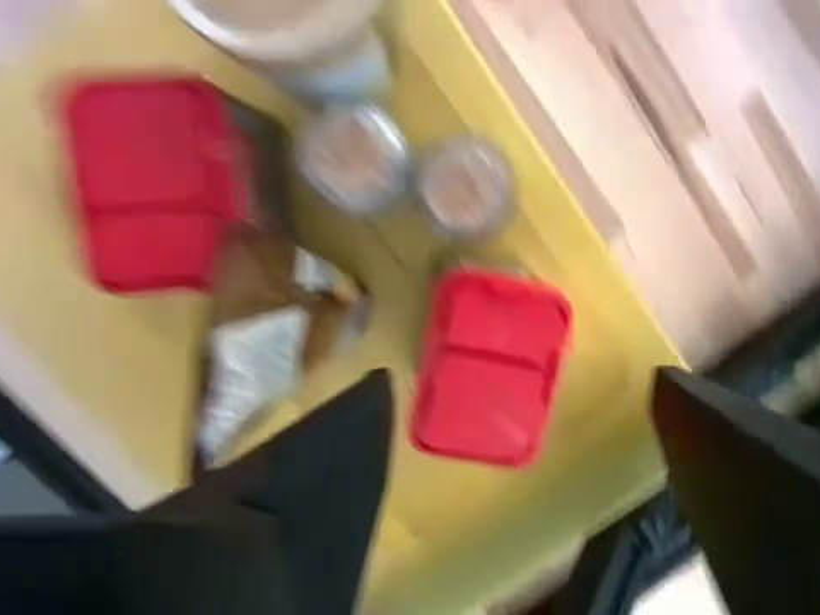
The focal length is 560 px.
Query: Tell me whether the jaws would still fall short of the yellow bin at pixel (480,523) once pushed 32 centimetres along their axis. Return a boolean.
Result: False
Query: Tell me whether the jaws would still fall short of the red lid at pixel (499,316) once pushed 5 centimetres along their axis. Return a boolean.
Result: True
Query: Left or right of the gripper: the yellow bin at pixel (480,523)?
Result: Left for the yellow bin at pixel (480,523).
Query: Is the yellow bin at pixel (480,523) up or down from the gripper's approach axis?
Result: Shift down.
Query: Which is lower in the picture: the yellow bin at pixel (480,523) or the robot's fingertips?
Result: In the picture, the yellow bin at pixel (480,523) appears lower than the robot's fingertips.
